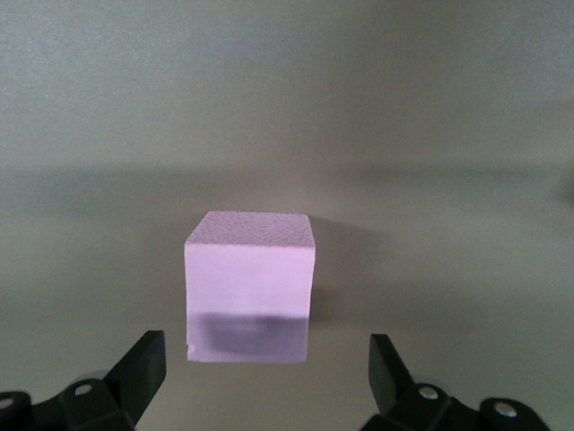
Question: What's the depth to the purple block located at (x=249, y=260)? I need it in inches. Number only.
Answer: 6.2

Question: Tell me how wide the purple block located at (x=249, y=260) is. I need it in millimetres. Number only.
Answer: 57

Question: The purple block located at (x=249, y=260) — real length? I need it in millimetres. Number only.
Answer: 80

